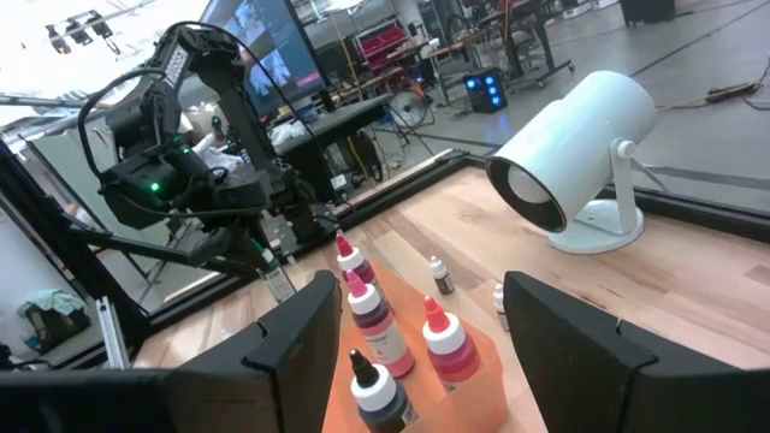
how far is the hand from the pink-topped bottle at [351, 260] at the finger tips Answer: I'd put it at 33.6 centimetres.
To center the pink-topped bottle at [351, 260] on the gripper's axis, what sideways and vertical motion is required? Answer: You'd move 5.0 centimetres left and 14.2 centimetres down.
